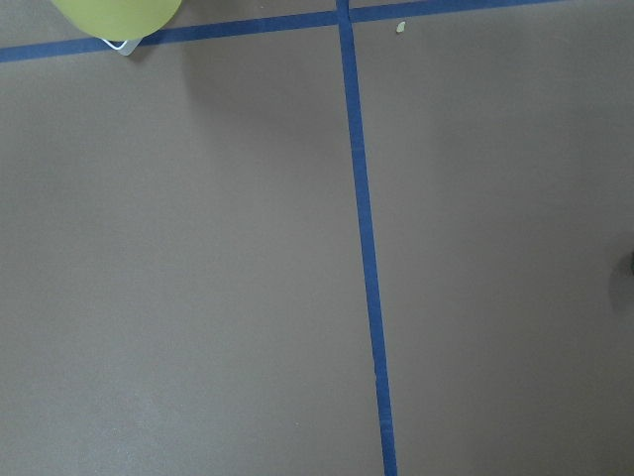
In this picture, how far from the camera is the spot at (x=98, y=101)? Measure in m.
0.330
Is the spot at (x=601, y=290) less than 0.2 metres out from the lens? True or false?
False
